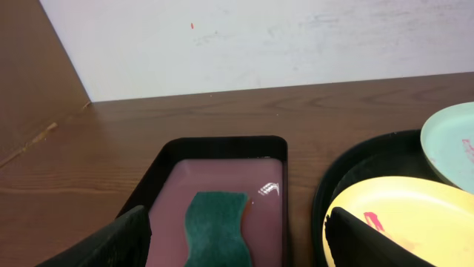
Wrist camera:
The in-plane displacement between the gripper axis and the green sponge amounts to 2 centimetres left and 13 centimetres down.
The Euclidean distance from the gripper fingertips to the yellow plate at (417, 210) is 26 centimetres.
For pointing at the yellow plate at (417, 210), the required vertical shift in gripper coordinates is down.
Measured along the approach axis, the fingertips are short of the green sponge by 9 centimetres.
